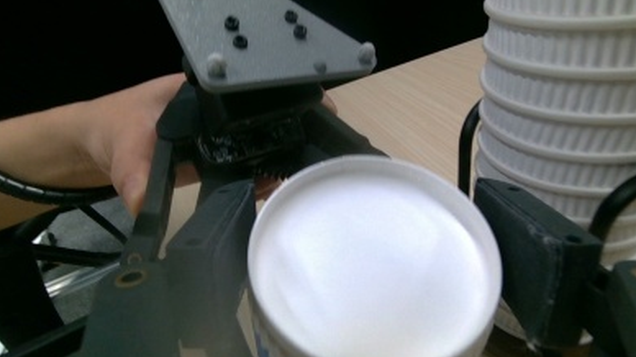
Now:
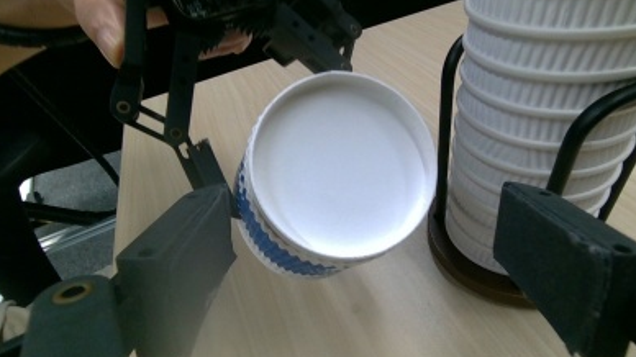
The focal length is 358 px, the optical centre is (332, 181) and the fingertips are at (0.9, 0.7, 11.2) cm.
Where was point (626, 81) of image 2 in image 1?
out of view
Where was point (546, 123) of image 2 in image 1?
[572, 200]
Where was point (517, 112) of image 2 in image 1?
[542, 187]
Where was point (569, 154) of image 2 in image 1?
[600, 234]
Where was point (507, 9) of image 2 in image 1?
[526, 91]
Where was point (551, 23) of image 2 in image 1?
[572, 108]
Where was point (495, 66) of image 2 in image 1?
[516, 143]
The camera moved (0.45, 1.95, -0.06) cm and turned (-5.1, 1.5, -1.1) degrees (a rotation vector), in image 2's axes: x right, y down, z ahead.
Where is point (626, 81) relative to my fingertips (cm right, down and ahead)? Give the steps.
In image 1: out of view, so can't triangulate
Depth by eye ≈ 12.4 cm
Right of the camera = (x - centre x) * depth / focal length = (626 - 332) * 12.4 / 358 = 10.2 cm
Down from the camera = (y - centre y) * depth / focal length = (81 - 181) * 12.4 / 358 = -3.5 cm
From the fingertips = (right, down, depth) - fingertips = (10.2, -3.5, 12.4) - (0.9, 0.7, 11.2) = (9.3, -4.2, 1.2) cm
Between the fingers? no
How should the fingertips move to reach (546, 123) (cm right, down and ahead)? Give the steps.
In image 1: (572, 200)
Lens distortion: small
With the camera's turn undone = (572, 200) rotated by (5.1, -1.5, 1.1) degrees = (558, 172)
Shift in y = 172 - 123 = 49 px
Pixels from centre = 172 - 181 = -9 px
Depth = (focal length * move down - pixels from centre * move ahead) / shift = (358 * 1.95 - (-9) * (-0.06)) / 49 = (698.1 - 0.54) / 49 = 697.56 / 49 = 14.2 cm
Right of the camera = (x - centre x) * depth / focal length = (546 - 332) * 14.2 / 358 = 8.5 cm
Down from the camera = (y - centre y) * depth / focal length = (123 - 181) * 14.2 / 358 = -2.3 cm
From the fingertips = (right, down, depth) - fingertips = (8.5, -2.3, 14.2) - (0.9, 0.7, 11.2) = (7.6, -3.0, 3.0) cm
Between the fingers? no
